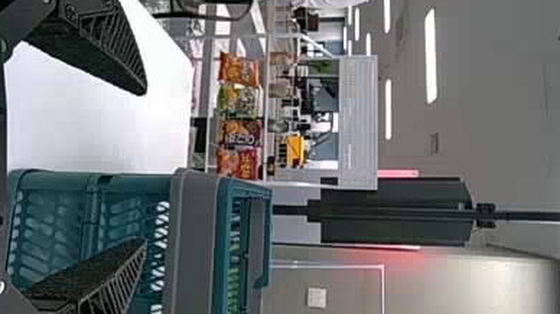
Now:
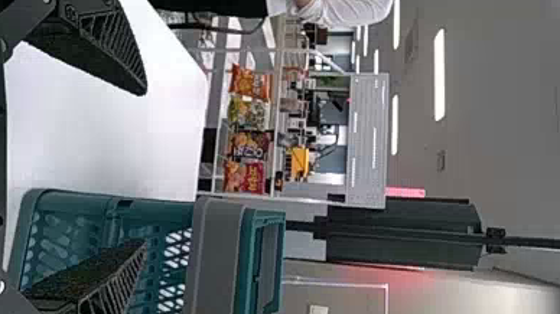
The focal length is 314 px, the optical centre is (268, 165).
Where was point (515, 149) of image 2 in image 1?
[506, 127]
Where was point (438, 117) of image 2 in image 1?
[430, 100]
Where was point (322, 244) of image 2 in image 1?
[317, 226]
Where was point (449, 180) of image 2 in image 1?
[443, 161]
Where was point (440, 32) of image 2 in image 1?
[431, 13]
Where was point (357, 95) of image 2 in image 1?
[346, 79]
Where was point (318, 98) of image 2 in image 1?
[311, 86]
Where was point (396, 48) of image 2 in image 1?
[387, 31]
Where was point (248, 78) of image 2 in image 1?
[237, 65]
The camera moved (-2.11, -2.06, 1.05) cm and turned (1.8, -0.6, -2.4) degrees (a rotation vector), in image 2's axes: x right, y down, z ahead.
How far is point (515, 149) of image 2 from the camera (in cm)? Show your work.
In image 1: (506, 127)
Lens distortion: small
Without the rotation = (506, 127) rotated by (-1.8, 0.6, 2.4) degrees = (512, 147)
Disparity in x = 512 - 515 = -3 px, too small to triangulate
Depth by eye ~ 258.4 cm
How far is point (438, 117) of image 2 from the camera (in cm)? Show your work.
In image 1: (430, 100)
Lens distortion: small
Without the rotation = (430, 100) rotated by (-1.8, 0.6, 2.4) degrees = (436, 117)
Disparity in x = 436 - 438 = -2 px, too small to triangulate
Depth by eye ~ 419.0 cm
